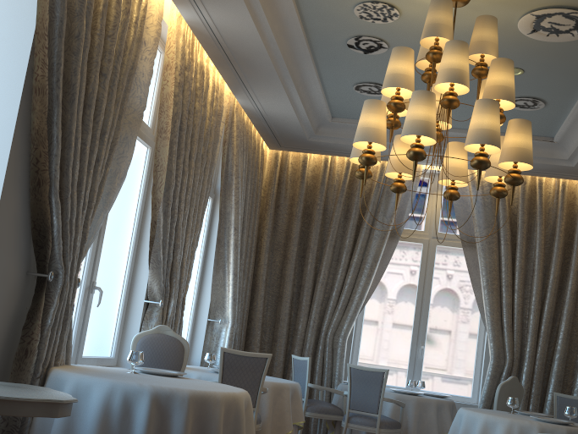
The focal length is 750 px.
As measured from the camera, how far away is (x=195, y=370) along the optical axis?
7.52 meters

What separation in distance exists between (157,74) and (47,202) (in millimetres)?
3068

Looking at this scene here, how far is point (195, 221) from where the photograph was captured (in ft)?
26.4

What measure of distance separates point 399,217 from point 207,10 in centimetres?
511

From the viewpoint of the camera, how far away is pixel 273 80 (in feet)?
27.4

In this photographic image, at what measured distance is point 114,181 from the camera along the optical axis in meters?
6.16

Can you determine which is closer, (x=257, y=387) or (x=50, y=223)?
(x=50, y=223)

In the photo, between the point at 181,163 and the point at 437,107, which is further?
the point at 181,163

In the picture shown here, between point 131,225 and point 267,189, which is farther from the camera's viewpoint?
point 267,189

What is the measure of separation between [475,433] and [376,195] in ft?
14.9

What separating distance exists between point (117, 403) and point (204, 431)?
60cm

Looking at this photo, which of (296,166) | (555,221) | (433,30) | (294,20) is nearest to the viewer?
(433,30)

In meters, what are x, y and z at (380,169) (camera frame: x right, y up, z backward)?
(1.34, 0.69, -11.01)

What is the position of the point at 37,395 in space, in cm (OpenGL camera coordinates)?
(-130, -93, -390)

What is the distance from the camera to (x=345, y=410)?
29.5 ft

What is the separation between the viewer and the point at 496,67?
18.8 ft

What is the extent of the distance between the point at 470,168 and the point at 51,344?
7.18 meters

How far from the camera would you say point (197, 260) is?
9.93 m

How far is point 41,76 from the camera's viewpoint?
494 cm

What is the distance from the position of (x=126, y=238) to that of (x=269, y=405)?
220 centimetres

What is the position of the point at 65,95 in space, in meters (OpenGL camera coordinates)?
(-1.53, 0.83, -5.19)

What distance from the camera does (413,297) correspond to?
17318 millimetres

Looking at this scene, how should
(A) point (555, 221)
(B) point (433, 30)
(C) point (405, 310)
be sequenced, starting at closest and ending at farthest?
1. (B) point (433, 30)
2. (A) point (555, 221)
3. (C) point (405, 310)
